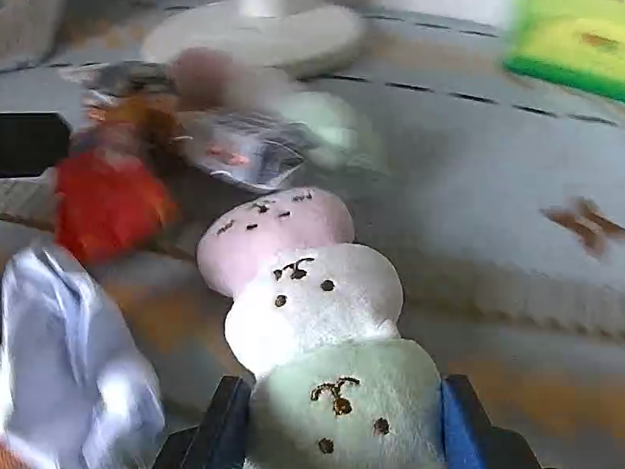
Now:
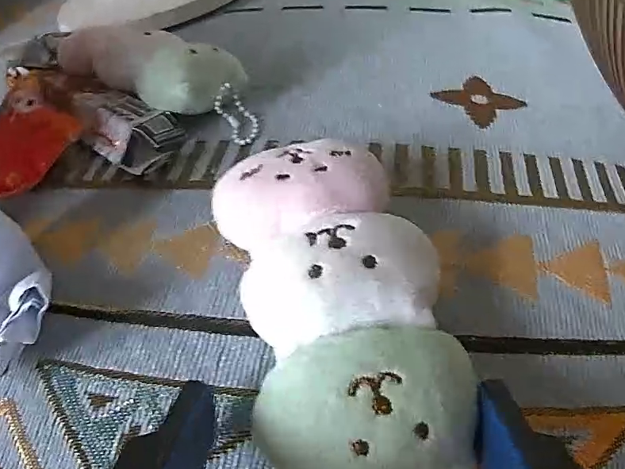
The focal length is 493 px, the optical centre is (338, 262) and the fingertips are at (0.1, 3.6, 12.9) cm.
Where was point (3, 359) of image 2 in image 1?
[92, 458]
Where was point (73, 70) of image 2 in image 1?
[191, 91]
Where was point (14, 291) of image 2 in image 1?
[104, 375]
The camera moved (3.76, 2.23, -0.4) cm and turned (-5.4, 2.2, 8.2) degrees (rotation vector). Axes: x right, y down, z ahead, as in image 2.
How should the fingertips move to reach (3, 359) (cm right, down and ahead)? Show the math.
Same point in image 1: (92, 458)
Lens distortion: too large to triangulate
Depth by eye ≈ 12.6 cm
Right of the camera ≈ -10.5 cm
Down from the camera ≈ 3.0 cm
From the fingertips = (right, down, depth) - fingertips = (-10.5, 3.0, 12.6) - (0.1, 3.6, 12.9) = (-10.6, -0.6, -0.3) cm
Would closing now pinch that exact spot? no
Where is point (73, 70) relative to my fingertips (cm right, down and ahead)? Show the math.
Same point in image 1: (191, 91)
Lens distortion: too large to triangulate
Depth by eye ≈ 21.3 cm
Right of the camera ≈ -13.7 cm
Down from the camera ≈ -9.9 cm
From the fingertips = (right, down, depth) - fingertips = (-13.7, -9.9, 21.3) - (0.1, 3.6, 12.9) = (-13.8, -13.5, 8.4) cm
Would closing now pinch that exact spot? no
